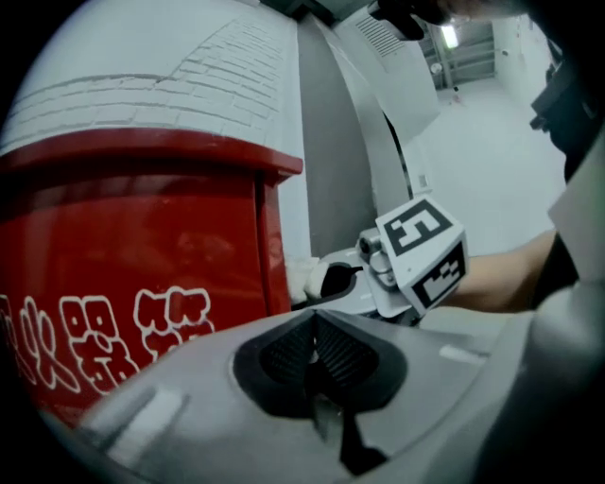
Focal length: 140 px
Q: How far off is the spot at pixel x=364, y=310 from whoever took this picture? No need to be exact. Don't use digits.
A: One hundred fourteen millimetres
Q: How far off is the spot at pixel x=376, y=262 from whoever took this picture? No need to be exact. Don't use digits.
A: One hundred thirty-four millimetres
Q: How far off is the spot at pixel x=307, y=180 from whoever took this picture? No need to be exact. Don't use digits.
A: Four hundred four millimetres
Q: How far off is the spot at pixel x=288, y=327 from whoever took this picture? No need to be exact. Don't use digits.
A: Seventy-nine millimetres
